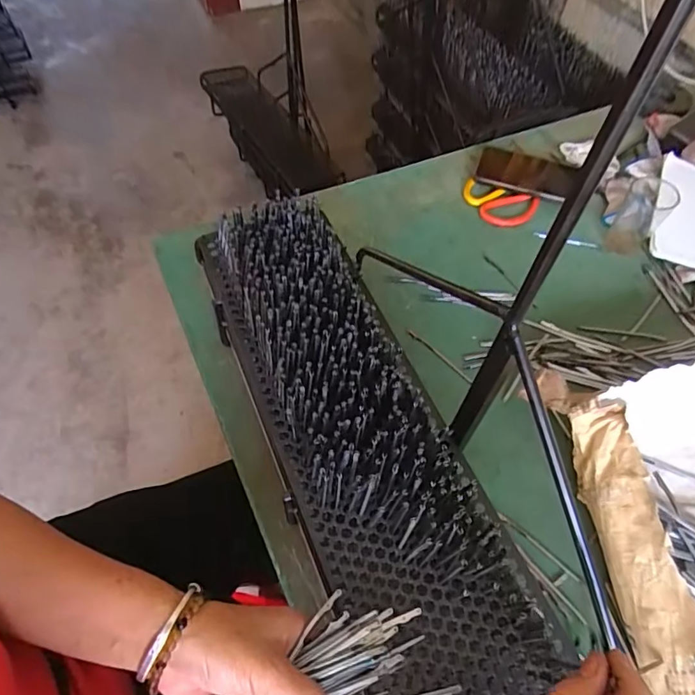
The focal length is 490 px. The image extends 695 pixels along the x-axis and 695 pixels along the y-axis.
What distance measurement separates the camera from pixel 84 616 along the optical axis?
28.0 centimetres

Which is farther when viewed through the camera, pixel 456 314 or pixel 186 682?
pixel 456 314

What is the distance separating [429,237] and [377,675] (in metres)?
0.561

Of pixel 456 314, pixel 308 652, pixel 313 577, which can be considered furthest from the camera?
pixel 456 314

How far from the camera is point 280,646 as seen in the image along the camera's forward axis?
28.7 centimetres

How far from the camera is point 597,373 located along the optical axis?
1.820 ft

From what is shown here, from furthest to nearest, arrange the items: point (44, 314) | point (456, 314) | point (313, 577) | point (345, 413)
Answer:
point (44, 314) > point (456, 314) > point (313, 577) > point (345, 413)

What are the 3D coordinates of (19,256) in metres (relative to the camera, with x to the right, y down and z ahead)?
(-0.991, -0.270, 1.526)

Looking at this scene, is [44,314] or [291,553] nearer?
[291,553]

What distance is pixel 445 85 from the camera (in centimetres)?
123.7

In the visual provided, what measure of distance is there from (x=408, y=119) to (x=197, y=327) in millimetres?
1089

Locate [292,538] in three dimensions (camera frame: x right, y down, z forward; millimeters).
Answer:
(-51, 178, 439)

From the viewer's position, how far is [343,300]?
0.439m

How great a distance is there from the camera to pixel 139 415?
119.6cm

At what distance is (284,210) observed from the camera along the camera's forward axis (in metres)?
0.509

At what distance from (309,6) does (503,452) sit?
2562mm

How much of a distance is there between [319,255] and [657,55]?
32.6cm

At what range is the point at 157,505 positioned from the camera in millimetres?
528

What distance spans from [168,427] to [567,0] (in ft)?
4.698

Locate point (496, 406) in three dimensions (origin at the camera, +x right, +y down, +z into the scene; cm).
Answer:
(16.5, 6.6, 52.9)

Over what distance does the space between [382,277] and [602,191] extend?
0.370 m

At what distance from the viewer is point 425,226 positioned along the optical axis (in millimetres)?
717

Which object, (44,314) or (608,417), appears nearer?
(608,417)
